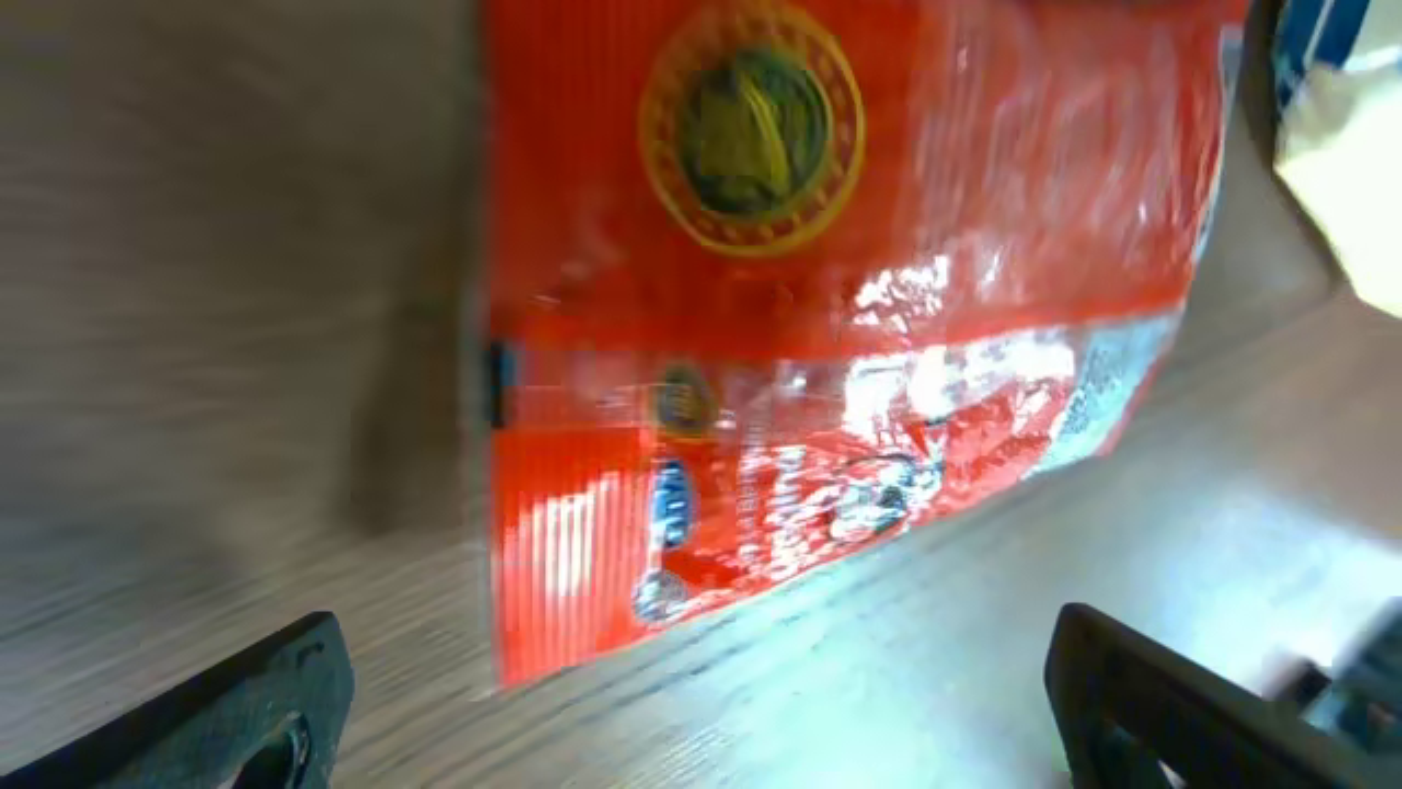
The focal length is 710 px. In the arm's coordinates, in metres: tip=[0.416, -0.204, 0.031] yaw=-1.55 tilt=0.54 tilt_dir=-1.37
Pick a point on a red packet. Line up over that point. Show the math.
Red packet: pixel (853, 307)
Where the gripper would land: (633, 572)
Gap right in the picture ≈ 0.032 m
Gap up in the picture ≈ 0.041 m
Picture right, in the arm's axes = (cos(yaw), sin(yaw)) = (cos(-1.55), sin(-1.55)) = (0.021, -1.000)
Picture up, in the arm's axes = (-sin(yaw), cos(yaw)) = (1.000, 0.021)
Move = gap right · picture right + gap up · picture up = 0.032 · (0.021, -1.000) + 0.041 · (1.000, 0.021) = (0.042, -0.031) m
Target = tip + move = (0.416, -0.204) + (0.042, -0.031) = (0.458, -0.235) m
Length of the move = √(0.042² + (-0.031)²) = 0.052 m
Lined up before the move (within 0.02 m)? 0.052 ≥ 0.02, so no
